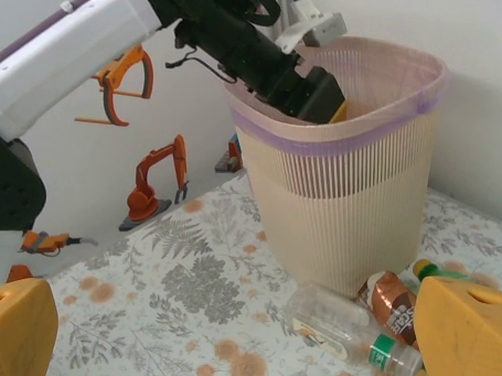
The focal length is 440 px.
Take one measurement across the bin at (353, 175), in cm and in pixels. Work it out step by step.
Real span ≈ 24.0 cm
Opposite edges: (241, 148), (427, 180)
Apparent span = sqrt((427 - 241)^2 + (180 - 148)^2) = 189 px
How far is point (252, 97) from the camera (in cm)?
54.8
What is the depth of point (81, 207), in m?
0.84
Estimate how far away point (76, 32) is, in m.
0.38
